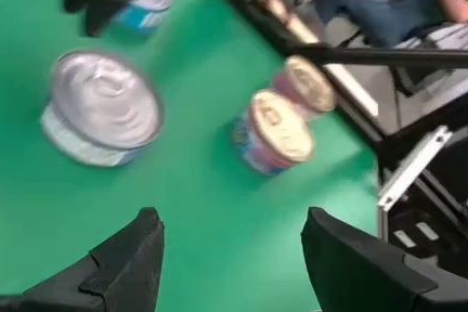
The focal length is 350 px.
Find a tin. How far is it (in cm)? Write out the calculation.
Location: (103, 112)
Opposite edges: (52, 98), (161, 124)
Size in the image = sqrt((161 - 52)^2 + (124 - 98)^2) = 112 px
Real size: about 8.1 cm
Distance from the camera = focal length * real size / size in the image = 350 * 8.1 / 112 = 25.3 cm
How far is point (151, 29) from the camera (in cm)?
36.7
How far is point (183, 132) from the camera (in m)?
0.331
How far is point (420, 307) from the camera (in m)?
0.056
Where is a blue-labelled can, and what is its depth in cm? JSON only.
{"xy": [142, 16], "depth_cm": 34.0}
